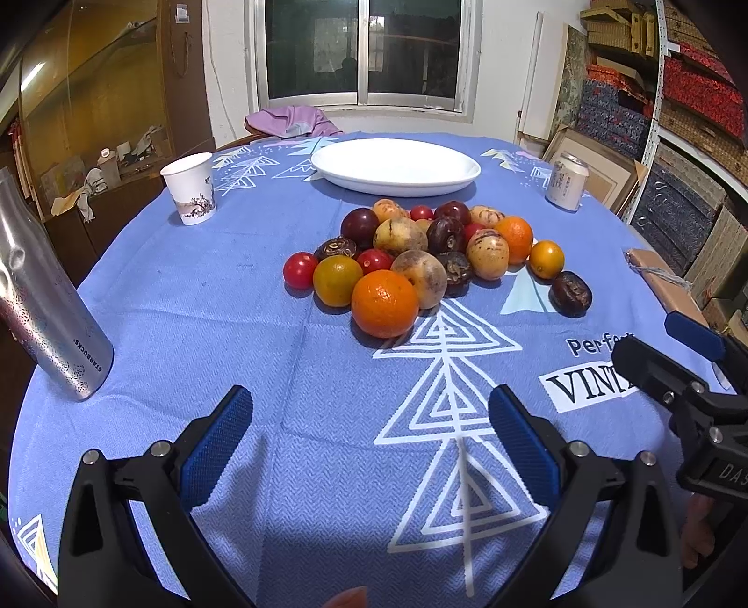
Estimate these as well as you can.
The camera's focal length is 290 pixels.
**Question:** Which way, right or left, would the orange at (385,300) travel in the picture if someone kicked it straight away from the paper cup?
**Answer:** Right

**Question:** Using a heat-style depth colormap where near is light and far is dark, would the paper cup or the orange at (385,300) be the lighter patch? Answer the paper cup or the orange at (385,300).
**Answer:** The orange

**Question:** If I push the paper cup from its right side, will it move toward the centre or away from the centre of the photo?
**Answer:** Away from the centre

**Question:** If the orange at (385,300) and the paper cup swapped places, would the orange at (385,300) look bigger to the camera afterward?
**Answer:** No

